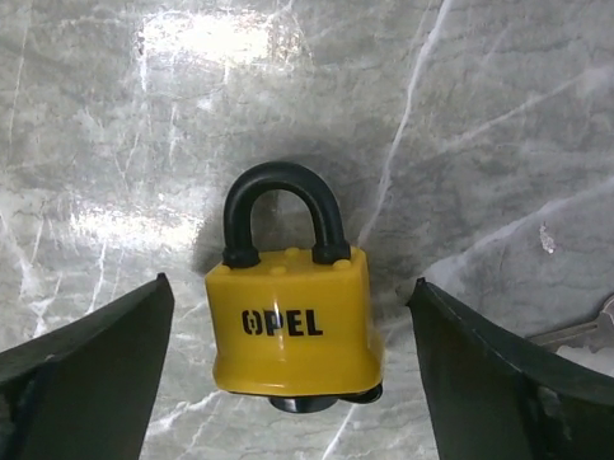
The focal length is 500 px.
So how far away from us is pixel (576, 101) in this picture? [cm] 12.7
So how far away from us is pixel (37, 399) in this picture? [cm] 7.6
So how far away from us is pixel (178, 175) in this picture? [cm] 15.2
So how far away from us is pixel (487, 155) in this picture? [cm] 13.6
